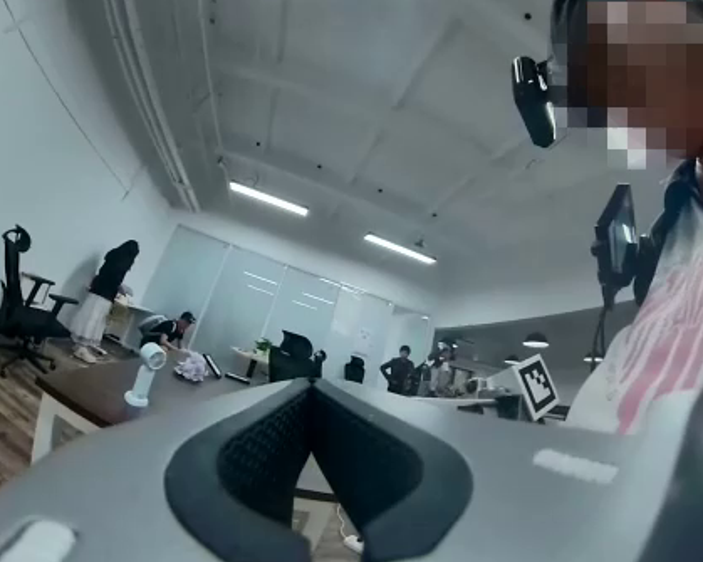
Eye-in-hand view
Estimate the camera's range to the point at (453, 225). No need to be exact. Say it as you would aloud.
Answer:
Four hundred seventy-seven centimetres.
Which is nearer to the camera, would you say: the point at (442, 66) or the point at (396, 311)?
Answer:
The point at (442, 66).
Report the depth value at the point at (230, 217). No need to be exact. Say it as you would aloud.
Answer:
Four hundred forty-seven centimetres.
The point at (406, 215) or the point at (98, 322), which one's closer?
Answer:
The point at (98, 322).
Find the real distance, not the image one, between the point at (245, 275) and the point at (396, 311). No need to be exact. Say it as you would aloud.
Answer:
Three hundred thirteen centimetres.
